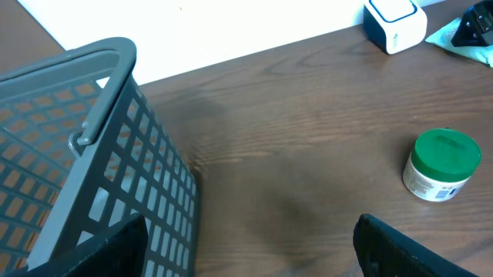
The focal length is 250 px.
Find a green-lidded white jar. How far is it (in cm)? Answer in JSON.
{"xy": [444, 160], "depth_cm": 29.4}
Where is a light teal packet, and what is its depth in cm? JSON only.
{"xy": [478, 53], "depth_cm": 45.6}
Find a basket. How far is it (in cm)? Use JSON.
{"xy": [55, 175], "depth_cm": 43.8}
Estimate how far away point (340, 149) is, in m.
0.439
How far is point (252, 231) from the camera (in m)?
0.397
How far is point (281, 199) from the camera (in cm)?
41.4
